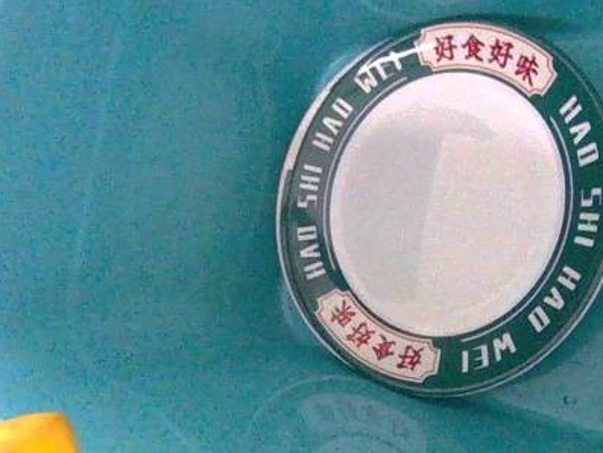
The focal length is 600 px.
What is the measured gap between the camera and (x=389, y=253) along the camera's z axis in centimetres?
30.2

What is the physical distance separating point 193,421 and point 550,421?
6.06 inches

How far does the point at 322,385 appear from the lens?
280 millimetres

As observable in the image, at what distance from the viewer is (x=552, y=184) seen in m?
0.248

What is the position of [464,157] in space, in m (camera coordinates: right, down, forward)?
(0.078, -0.033, 0.279)

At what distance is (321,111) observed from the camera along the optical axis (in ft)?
1.069

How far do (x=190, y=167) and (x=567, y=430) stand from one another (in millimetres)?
216

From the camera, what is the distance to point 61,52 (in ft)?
0.820

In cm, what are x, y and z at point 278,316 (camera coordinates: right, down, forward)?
(-1.2, 5.2, 34.7)

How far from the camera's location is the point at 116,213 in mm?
286

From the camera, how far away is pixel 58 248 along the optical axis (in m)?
0.271

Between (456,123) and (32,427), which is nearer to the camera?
(32,427)

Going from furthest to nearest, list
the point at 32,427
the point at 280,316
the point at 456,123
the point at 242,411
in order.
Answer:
the point at 280,316
the point at 456,123
the point at 242,411
the point at 32,427

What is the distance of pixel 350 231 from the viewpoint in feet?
1.043

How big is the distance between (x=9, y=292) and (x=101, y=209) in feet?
0.167

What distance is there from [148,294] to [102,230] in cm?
3.9

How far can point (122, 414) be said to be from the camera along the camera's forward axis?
0.220m

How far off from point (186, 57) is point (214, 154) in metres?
0.052

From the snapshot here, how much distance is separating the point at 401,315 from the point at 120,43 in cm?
17.9

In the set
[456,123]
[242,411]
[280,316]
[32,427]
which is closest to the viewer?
[32,427]

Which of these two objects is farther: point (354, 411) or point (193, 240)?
point (193, 240)

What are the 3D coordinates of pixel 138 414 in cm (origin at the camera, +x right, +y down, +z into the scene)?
(-5.8, 6.8, 22.4)

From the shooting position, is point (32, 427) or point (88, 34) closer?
point (32, 427)
